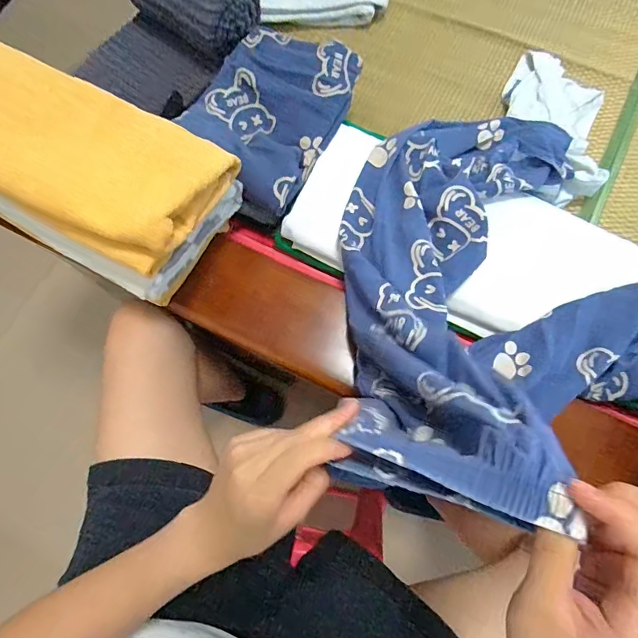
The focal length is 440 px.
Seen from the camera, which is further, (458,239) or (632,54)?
(632,54)

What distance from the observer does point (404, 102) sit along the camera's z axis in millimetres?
750

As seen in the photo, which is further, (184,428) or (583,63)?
(583,63)

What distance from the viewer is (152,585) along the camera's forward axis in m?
0.311

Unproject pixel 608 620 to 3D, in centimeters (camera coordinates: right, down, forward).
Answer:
(12.9, 13.5, 19.7)

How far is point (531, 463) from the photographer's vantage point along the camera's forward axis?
230 mm

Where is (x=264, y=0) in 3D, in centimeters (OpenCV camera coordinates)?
(-8.4, -49.2, 68.2)

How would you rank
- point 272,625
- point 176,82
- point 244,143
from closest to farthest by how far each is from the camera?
point 272,625
point 244,143
point 176,82

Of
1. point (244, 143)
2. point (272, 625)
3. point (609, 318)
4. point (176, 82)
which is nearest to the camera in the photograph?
point (272, 625)

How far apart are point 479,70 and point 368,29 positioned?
193 millimetres

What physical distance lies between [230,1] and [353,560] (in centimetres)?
72.0

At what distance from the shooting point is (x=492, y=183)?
0.542m

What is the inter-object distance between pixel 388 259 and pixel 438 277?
61 mm

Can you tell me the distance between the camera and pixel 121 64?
66.6 centimetres

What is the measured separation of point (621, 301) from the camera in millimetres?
495

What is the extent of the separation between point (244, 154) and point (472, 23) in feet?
1.507

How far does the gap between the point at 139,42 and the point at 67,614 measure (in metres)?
0.721

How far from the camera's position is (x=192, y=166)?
1.507ft

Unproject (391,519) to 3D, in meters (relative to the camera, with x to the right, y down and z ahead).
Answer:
(0.146, 0.404, 0.890)

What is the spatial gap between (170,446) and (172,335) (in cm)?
13.1

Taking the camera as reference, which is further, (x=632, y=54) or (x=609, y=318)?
(x=632, y=54)

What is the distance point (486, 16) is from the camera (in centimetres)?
71.5

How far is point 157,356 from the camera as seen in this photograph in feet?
1.690
